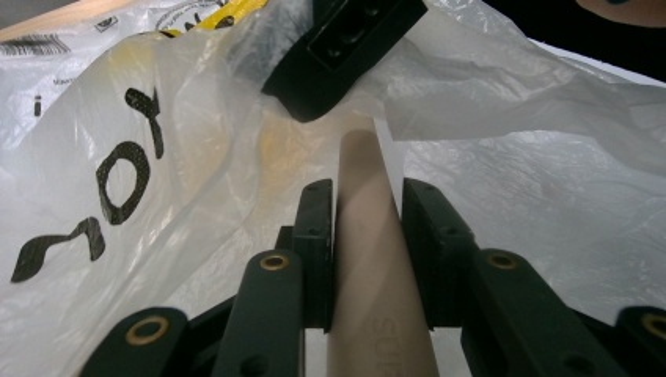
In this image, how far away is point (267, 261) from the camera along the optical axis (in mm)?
68

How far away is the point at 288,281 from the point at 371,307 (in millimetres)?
16

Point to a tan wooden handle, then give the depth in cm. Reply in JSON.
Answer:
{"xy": [369, 259], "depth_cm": 7.1}

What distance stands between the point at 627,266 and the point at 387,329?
184 millimetres

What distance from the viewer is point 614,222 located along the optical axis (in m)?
0.19

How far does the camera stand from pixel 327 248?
7.0 cm

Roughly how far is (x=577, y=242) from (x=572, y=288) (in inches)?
1.12

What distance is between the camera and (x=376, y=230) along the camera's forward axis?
0.08 meters

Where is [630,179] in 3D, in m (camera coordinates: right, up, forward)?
(0.183, 0.005, 0.209)

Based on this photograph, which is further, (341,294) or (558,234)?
(558,234)

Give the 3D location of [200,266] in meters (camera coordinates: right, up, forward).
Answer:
(-0.065, -0.038, 0.167)

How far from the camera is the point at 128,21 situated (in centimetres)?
29.2

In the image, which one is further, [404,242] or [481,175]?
[481,175]

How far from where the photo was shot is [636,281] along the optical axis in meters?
0.17

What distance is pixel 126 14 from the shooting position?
0.30m

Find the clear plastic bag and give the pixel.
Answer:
[195, 195]

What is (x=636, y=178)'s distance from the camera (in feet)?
0.69

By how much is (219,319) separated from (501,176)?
0.19m

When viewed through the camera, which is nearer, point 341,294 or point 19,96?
point 341,294
